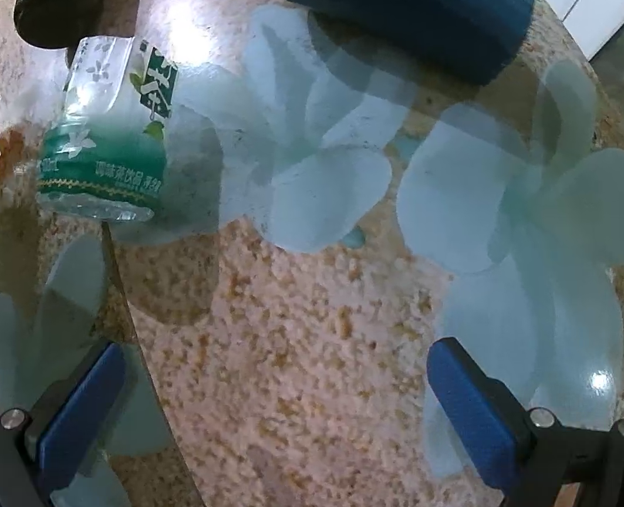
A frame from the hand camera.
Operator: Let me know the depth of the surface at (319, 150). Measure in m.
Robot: 0.172
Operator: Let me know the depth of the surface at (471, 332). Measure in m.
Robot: 0.161
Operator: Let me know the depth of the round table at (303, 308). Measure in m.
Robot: 0.168
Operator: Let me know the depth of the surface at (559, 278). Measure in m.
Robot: 0.158
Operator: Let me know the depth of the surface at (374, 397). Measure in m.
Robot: 0.162
